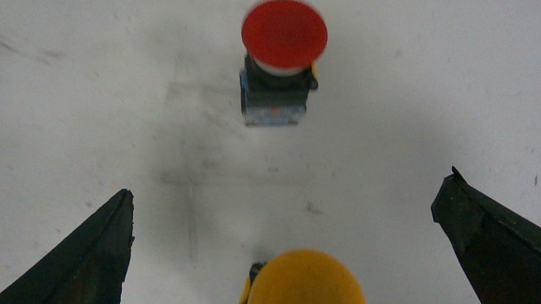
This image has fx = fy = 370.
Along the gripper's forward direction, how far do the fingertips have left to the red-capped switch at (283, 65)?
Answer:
0.070 metres
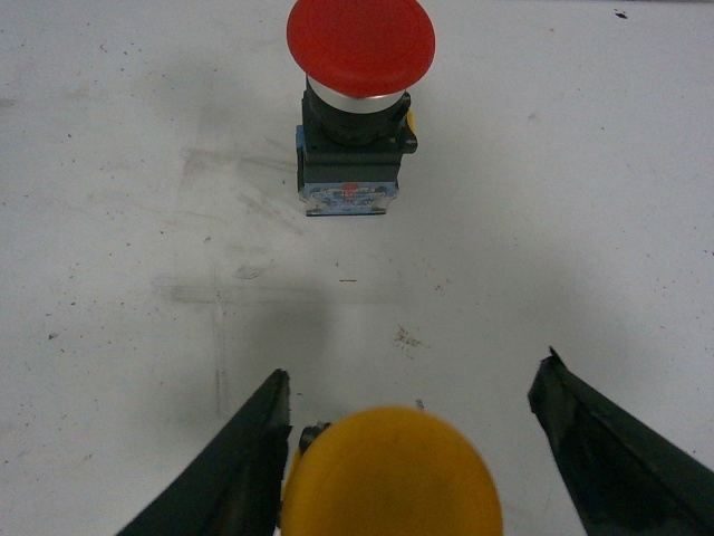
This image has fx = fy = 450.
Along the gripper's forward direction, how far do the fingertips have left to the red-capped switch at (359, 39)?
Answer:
0.050 metres
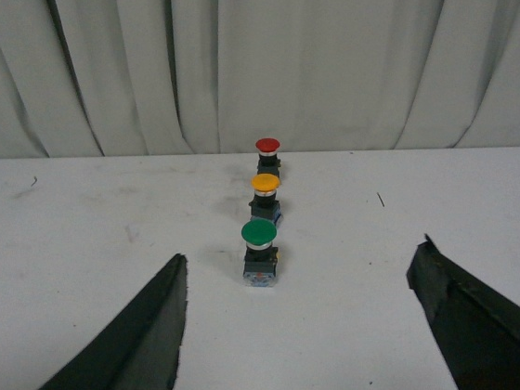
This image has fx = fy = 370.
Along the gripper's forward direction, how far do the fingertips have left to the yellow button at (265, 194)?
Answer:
0.327 metres
